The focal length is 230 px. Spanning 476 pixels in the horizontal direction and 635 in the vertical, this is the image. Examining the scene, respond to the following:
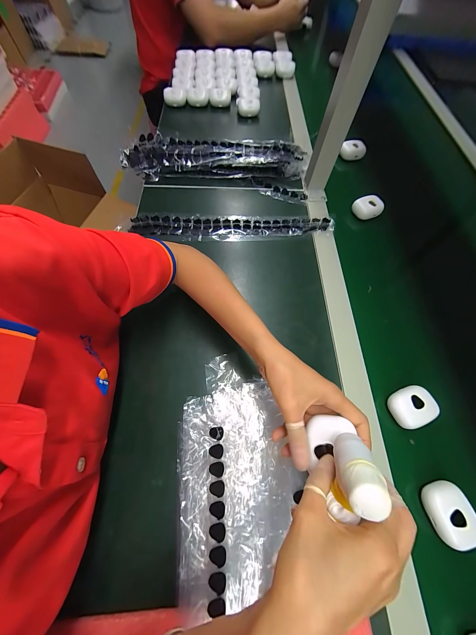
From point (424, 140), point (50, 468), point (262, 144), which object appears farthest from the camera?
point (424, 140)

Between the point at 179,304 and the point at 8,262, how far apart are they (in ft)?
0.773

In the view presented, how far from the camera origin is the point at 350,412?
21.9cm

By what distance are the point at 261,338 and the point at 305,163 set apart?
0.482 meters

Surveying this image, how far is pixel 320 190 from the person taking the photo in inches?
19.99

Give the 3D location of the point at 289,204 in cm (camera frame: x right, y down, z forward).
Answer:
(10.9, -23.7, 48.9)

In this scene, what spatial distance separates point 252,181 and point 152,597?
0.654 metres

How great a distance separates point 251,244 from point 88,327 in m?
0.305

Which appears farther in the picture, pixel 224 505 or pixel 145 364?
pixel 145 364

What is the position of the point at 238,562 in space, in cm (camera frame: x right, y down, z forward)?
(0.1, 25.6, 24.3)

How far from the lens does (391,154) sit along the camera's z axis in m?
0.946

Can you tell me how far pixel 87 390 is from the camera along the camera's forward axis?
22.4 centimetres

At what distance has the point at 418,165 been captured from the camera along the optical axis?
3.150 feet

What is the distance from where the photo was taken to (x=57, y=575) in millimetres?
182

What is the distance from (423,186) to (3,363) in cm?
138.2

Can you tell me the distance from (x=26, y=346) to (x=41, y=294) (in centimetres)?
4.7

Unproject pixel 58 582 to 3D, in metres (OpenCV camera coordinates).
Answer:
(-0.140, 0.207, 0.182)

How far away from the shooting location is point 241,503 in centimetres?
26.7

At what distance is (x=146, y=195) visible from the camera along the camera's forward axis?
0.528 metres

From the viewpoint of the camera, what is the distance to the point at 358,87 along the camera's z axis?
1.157 ft

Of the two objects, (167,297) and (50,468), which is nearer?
(50,468)

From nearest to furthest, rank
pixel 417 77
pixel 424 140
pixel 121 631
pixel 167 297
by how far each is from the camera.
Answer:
pixel 121 631 < pixel 167 297 < pixel 417 77 < pixel 424 140

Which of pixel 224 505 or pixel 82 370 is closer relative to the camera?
pixel 82 370
